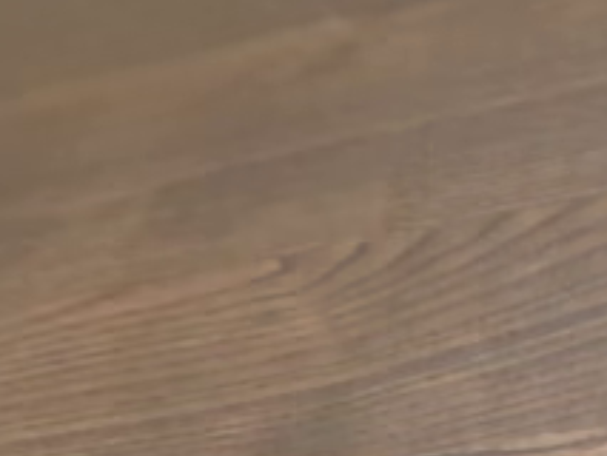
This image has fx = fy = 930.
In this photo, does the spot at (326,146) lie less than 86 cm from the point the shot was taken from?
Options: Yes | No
Yes
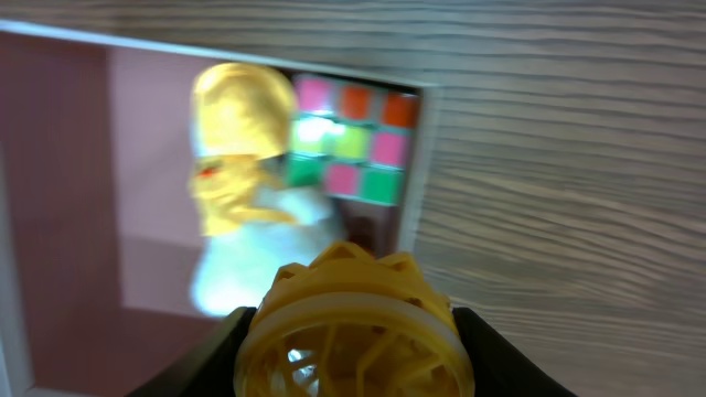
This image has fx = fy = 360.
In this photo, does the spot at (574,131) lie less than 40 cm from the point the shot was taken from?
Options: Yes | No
Yes
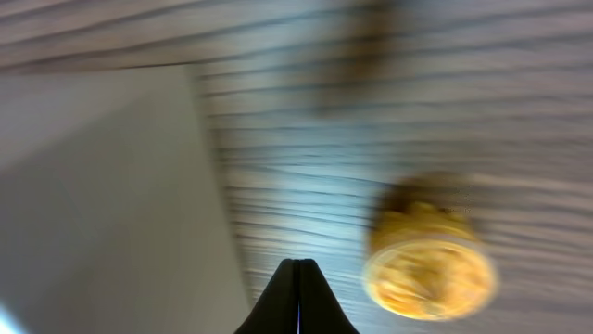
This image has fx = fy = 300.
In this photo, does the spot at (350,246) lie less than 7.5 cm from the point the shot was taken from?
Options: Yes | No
No
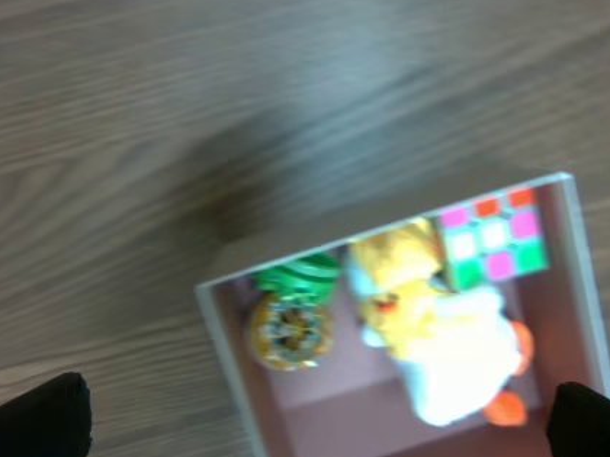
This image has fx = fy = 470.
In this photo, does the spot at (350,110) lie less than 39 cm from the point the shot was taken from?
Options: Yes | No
Yes
